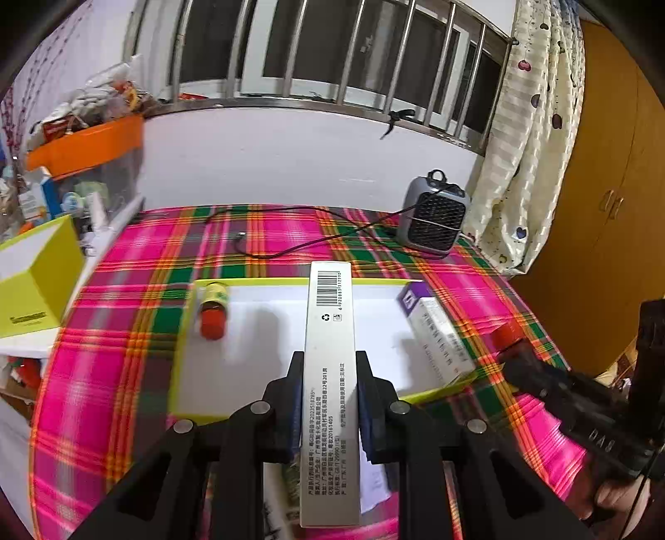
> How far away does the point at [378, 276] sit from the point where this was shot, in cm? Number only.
36.7
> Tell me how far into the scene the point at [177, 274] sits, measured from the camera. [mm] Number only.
300
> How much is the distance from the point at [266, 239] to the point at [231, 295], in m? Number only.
0.151
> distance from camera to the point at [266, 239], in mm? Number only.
392
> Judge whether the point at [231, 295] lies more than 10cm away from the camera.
Yes.
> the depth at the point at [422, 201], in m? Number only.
0.383
